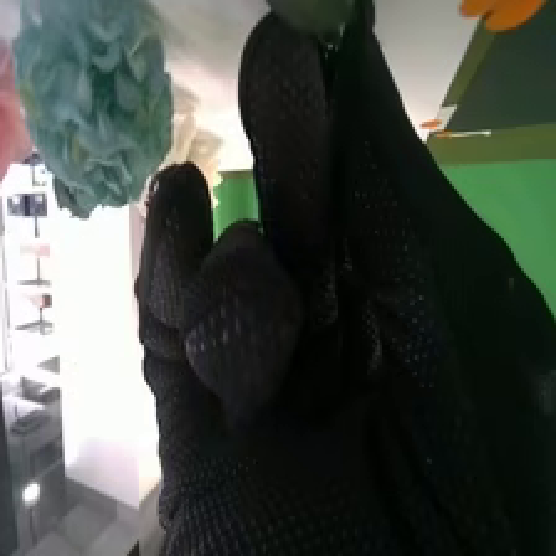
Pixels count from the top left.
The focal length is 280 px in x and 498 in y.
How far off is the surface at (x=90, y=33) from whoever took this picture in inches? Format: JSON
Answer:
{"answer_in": 2.9}
